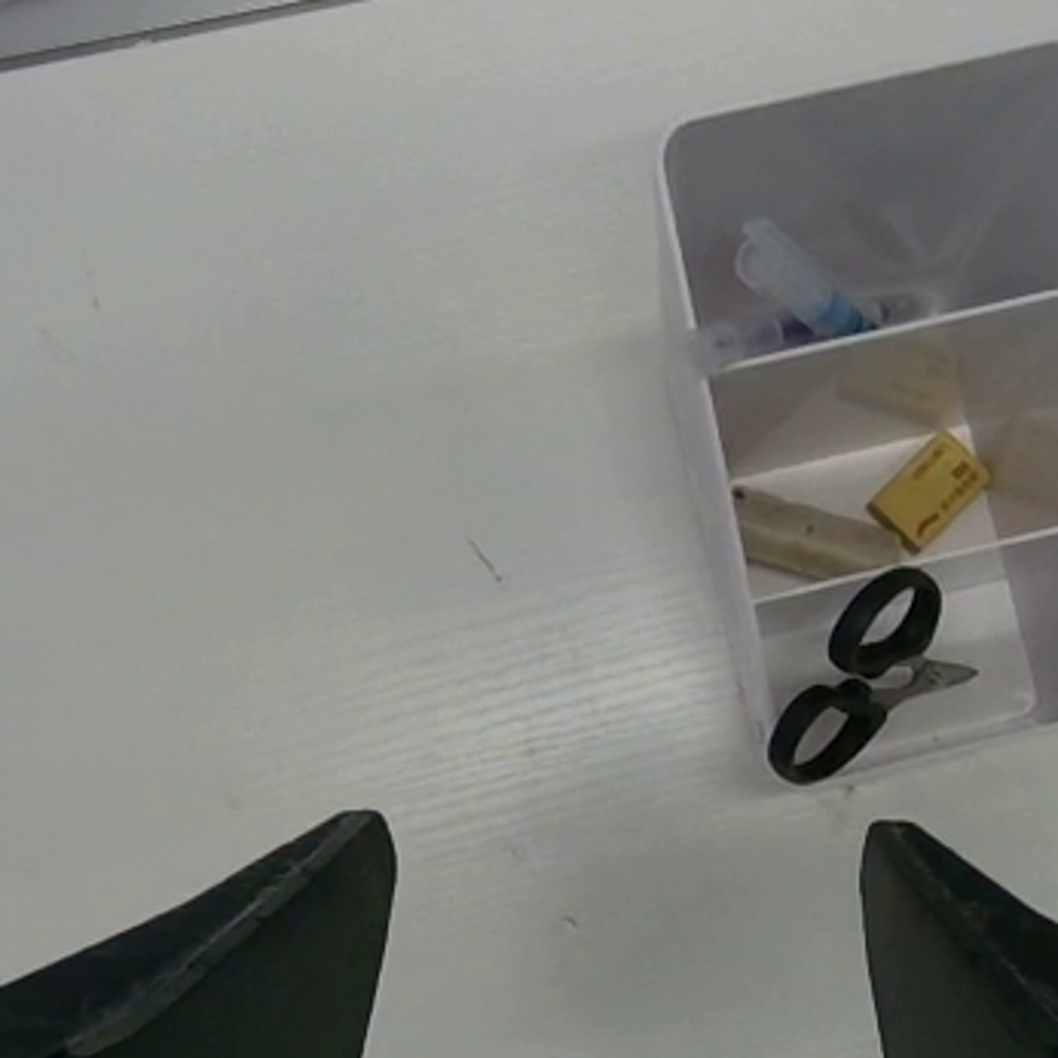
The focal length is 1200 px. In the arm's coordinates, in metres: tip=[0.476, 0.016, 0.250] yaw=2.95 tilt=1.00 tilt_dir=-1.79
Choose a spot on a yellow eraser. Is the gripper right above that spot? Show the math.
Yellow eraser: at (943, 475)
Where the gripper would land: (623, 847)
Error right in the picture ≈ 0.097 m
Error up in the picture ≈ 0.114 m
Picture right, in the arm's axes = (cos(yaw), sin(yaw)) = (cos(2.95), sin(2.95)) = (-0.982, 0.190)
Picture up, in the arm's axes = (-sin(yaw), cos(yaw)) = (-0.190, -0.982)
Move = error right · picture right + error up · picture up = 0.097 · (-0.982, 0.190) + 0.114 · (-0.190, -0.982) = (-0.117, -0.094) m
New position = tip + move = (0.476, 0.016) + (-0.117, -0.094) = (0.359, -0.078) m
Distance to move = √((-0.117)² + (-0.094)²) = 0.150 m
Lined up (within 0.02 m)? 0.150 ≥ 0.02, so no
